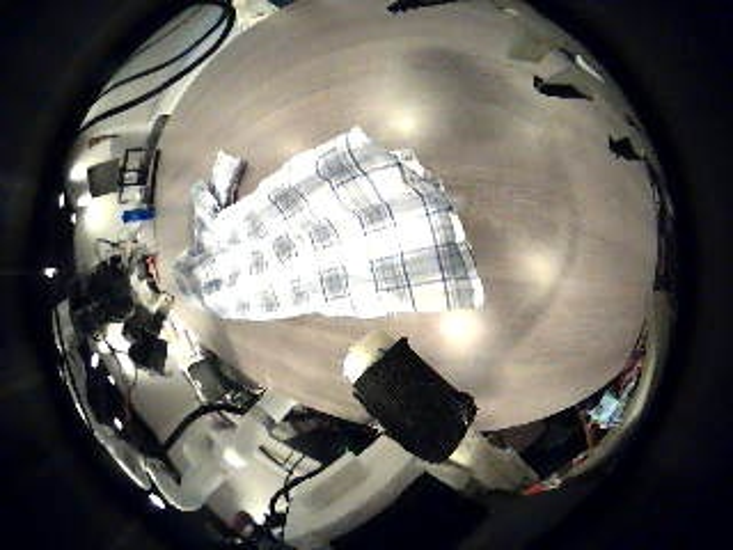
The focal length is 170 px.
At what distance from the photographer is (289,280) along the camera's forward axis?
0.717ft

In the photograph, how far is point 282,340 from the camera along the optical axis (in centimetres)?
28.8

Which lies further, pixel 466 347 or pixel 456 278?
pixel 466 347

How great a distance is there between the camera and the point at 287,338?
0.922 ft

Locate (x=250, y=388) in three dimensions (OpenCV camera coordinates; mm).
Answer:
(-992, 1070, 1208)

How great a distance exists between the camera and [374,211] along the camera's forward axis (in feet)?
0.530

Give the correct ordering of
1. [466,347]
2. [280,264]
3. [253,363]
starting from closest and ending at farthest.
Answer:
[466,347]
[280,264]
[253,363]

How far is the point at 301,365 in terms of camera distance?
291 mm

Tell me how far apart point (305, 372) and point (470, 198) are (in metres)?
0.370

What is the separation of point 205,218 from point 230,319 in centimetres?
23.9

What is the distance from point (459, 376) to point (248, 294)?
1.093 feet

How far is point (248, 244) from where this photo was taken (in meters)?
0.226

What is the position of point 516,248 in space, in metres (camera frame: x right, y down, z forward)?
(0.159, -0.022, 0.137)

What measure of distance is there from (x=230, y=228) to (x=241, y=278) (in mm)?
82

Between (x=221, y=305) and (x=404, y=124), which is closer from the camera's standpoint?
(x=404, y=124)

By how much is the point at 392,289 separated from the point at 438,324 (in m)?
0.075

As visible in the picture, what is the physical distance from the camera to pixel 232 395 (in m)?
1.182

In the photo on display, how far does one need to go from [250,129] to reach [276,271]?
248 mm

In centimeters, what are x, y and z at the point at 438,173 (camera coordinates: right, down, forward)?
(7.7, -9.6, 14.7)

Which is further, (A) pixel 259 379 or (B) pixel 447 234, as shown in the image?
(A) pixel 259 379

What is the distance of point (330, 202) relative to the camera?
0.491 ft

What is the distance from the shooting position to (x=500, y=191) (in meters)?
0.130

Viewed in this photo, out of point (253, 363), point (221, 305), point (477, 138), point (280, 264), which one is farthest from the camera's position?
point (253, 363)
